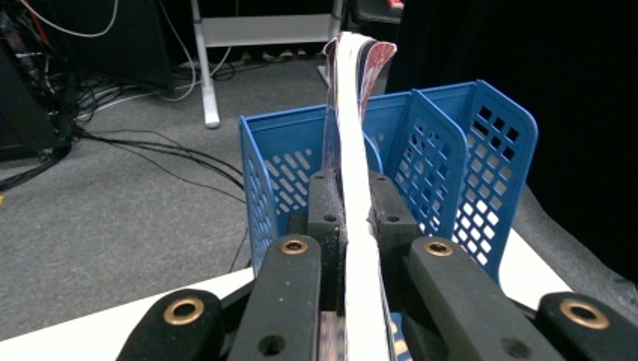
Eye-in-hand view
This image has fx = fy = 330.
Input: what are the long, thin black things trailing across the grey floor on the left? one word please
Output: cables
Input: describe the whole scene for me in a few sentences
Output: a black gripper with brass-coloured fittings is pinching a thin, upright item with a white edge. just beyond it, a blue plastic organizer with perforated sides sits on a white surface. behind that there's grey carpet with tangled cables on the left and dark fabric or shadow on the right.
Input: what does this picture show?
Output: a black gripper holds something thin with a white edge, like a magazine or packet, in front of a blue plastic basket with holes in its sides.
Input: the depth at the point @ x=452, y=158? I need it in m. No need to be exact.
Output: 0.28 m
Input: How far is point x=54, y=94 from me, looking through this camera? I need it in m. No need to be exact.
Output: 1.49 m
